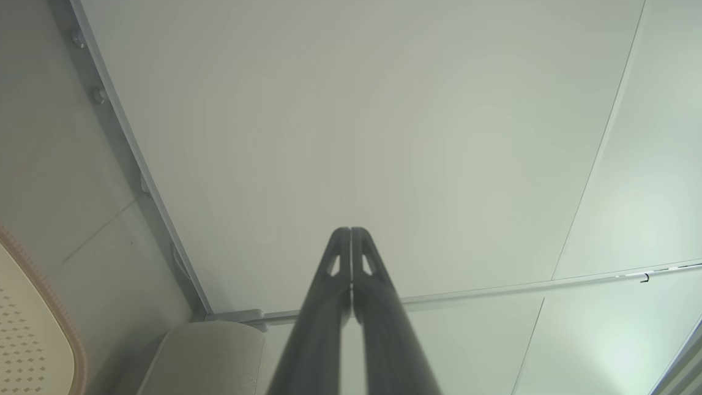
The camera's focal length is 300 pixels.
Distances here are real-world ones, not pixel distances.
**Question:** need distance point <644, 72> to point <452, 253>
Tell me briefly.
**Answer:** Close to 64.6 cm.

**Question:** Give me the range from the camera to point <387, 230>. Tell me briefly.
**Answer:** Close to 87.1 cm.

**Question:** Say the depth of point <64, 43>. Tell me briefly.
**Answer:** Maybe 62.9 cm.

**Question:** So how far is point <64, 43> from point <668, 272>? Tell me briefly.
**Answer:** Just about 188.4 cm.

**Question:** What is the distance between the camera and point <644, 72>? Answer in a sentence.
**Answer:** It's about 66.0 cm away.

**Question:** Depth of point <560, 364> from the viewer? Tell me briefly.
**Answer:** Roughly 120.3 cm from the viewpoint.

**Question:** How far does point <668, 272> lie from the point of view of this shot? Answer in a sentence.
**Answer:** It's 98.2 cm away.

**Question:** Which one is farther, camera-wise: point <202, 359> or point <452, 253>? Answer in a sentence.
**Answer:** I'd go with point <452, 253>.

